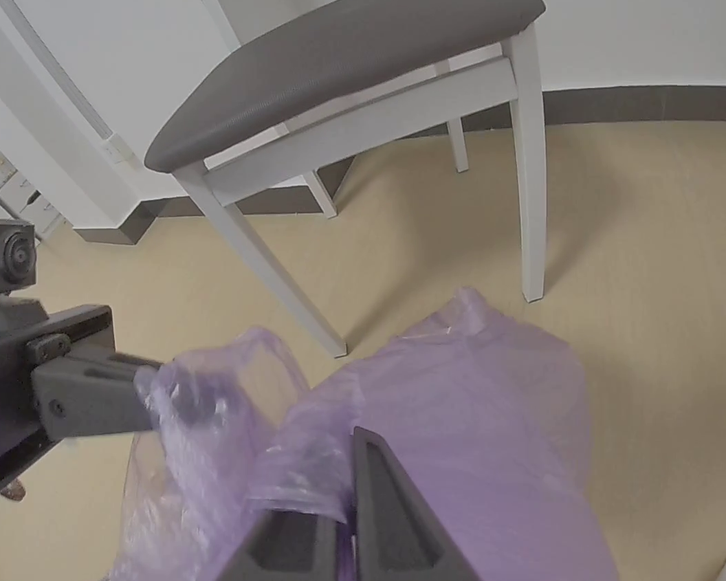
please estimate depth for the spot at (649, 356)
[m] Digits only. 0.420
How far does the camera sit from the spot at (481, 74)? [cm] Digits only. 26.6
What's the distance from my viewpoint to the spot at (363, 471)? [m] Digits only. 0.078
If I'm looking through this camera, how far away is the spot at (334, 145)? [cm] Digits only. 30.6
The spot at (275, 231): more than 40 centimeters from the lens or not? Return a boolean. True
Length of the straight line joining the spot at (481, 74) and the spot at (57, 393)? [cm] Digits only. 34.9
